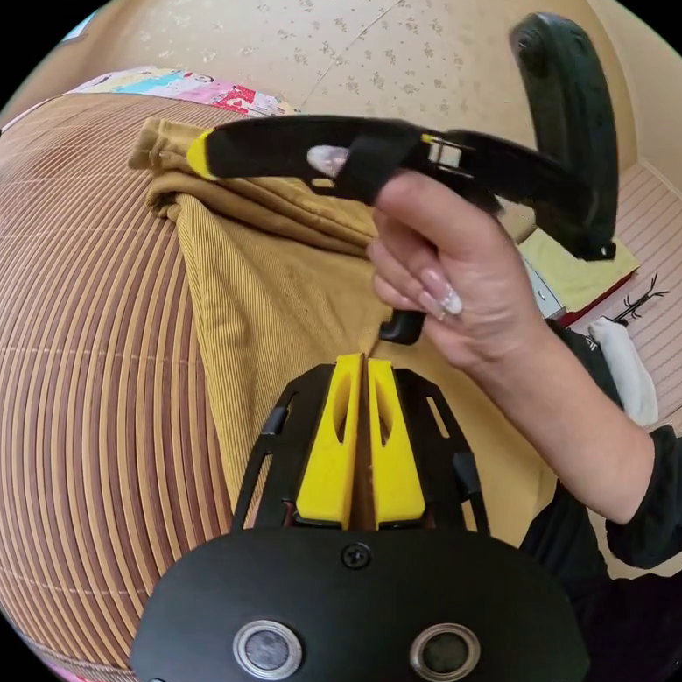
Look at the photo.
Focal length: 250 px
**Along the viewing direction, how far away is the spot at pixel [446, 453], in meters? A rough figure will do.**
0.07 meters

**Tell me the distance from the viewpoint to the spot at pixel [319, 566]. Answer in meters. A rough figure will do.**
0.04 meters

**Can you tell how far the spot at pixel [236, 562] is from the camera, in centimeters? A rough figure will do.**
4 centimeters

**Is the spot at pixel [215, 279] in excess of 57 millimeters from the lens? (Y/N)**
Y

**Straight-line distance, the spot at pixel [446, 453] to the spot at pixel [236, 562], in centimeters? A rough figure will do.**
7 centimeters

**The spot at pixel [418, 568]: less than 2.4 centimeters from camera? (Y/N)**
N

